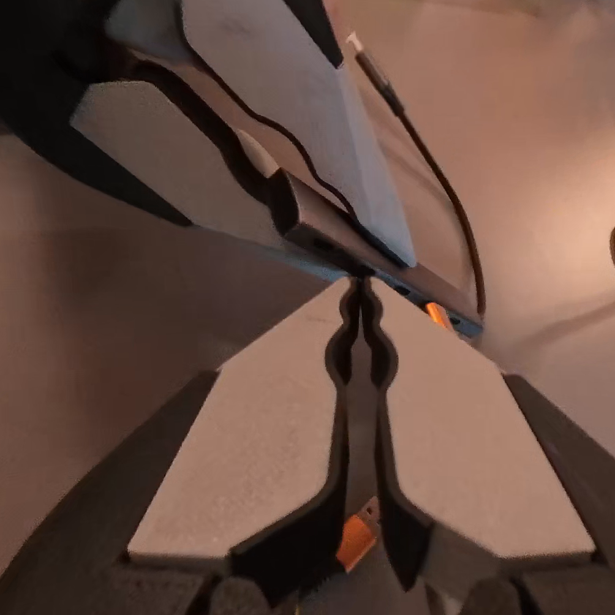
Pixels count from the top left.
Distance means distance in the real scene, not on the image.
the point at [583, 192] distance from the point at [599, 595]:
0.327 m.
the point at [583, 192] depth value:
0.320 m.
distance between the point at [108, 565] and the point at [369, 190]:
0.113 m.
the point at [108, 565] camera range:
0.065 m.
